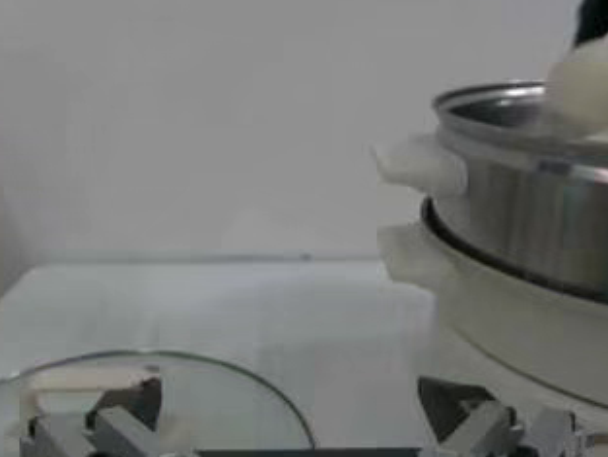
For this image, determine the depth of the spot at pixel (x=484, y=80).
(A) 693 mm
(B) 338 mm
A
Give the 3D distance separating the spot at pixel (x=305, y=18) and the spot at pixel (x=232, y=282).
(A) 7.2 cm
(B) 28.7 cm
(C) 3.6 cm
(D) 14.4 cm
B
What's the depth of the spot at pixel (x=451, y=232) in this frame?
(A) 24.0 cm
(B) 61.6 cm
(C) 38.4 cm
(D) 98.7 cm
C
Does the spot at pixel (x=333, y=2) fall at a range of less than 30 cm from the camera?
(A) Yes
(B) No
B
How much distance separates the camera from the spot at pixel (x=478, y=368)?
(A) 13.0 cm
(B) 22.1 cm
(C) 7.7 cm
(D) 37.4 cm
D
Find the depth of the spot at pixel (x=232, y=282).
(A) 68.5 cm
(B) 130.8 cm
A
